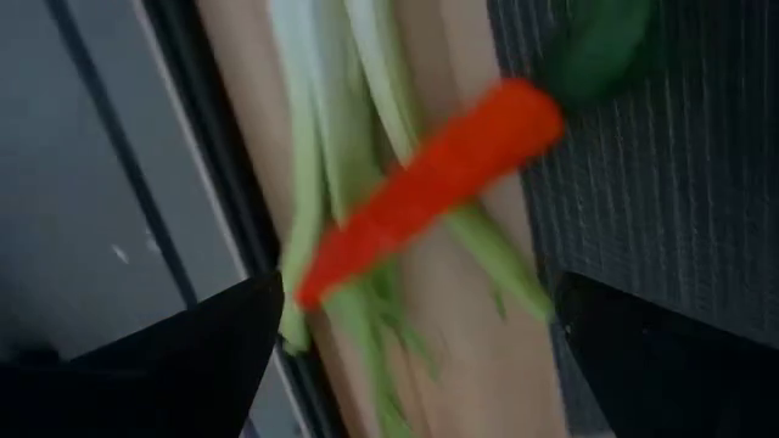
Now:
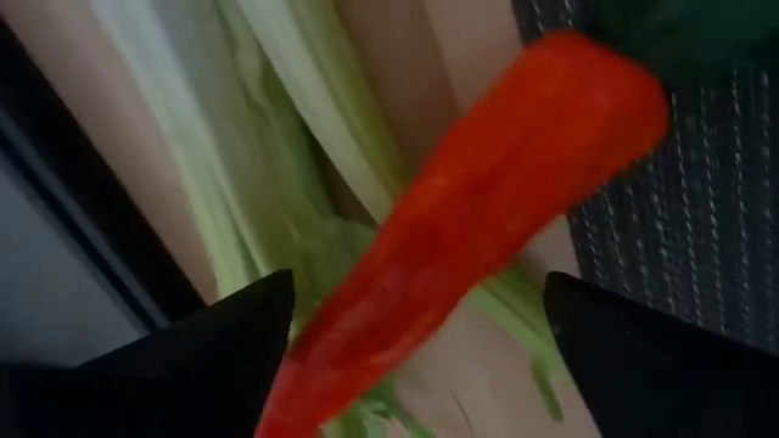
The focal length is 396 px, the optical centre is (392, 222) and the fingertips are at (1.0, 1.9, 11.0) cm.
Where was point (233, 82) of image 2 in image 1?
[343, 84]
